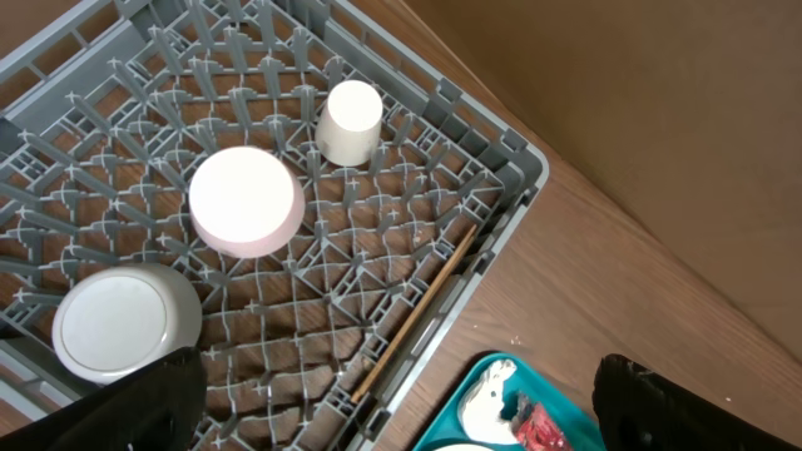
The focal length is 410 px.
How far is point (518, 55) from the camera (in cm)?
51.8
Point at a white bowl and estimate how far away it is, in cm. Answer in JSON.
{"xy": [123, 322], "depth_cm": 35.0}
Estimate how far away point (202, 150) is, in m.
0.487
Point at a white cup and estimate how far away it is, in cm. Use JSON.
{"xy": [348, 122], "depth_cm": 41.7}
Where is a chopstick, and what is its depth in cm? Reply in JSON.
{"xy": [417, 312], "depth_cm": 48.0}
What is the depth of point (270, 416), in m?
0.427
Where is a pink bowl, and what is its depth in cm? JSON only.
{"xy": [246, 199], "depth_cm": 39.9}
